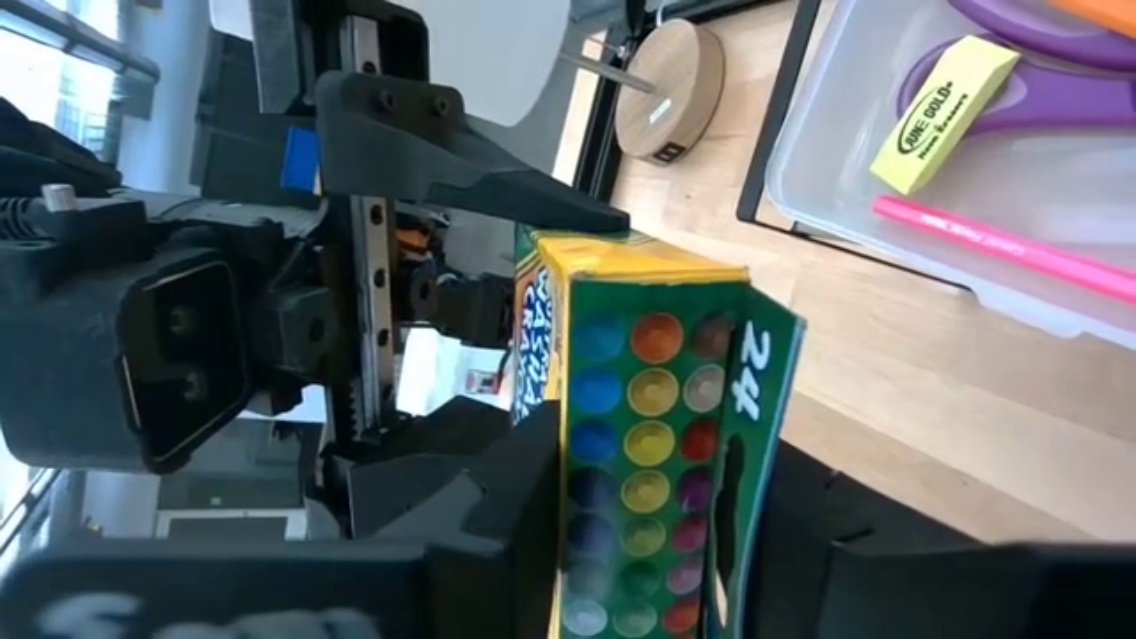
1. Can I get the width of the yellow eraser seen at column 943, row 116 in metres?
Around 0.020 metres.
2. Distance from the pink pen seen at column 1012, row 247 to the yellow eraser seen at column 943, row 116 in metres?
Around 0.049 metres.
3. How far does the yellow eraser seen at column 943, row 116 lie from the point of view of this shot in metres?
Around 0.187 metres.
